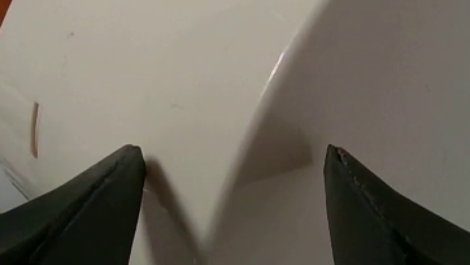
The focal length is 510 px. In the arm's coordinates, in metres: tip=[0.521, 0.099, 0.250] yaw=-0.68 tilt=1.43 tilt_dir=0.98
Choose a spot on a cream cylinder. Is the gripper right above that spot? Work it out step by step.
Cream cylinder: pixel (231, 18)
Going straight down, the gripper lands at: (234, 157)
Error right in the image ~ 0.015 m
Error up in the image ~ 0.030 m
Image right, in the arm's axes = (cos(yaw), sin(yaw)) = (cos(-0.68), sin(-0.68)) = (0.778, -0.629)
Image up, in the arm's axes = (-sin(yaw), cos(yaw)) = (0.629, 0.778)
Move = error right * image right + error up * image up = 0.015 * (0.778, -0.629) + 0.030 * (0.629, 0.778) = (0.031, 0.014) m
Goal = tip + move = (0.521, 0.099) + (0.031, 0.014) = (0.552, 0.113) m
Distance to move = sqrt(0.031**2 + 0.014**2) = 0.034 m
Lined up (within 0.02 m)? 0.034 >= 0.02, so no
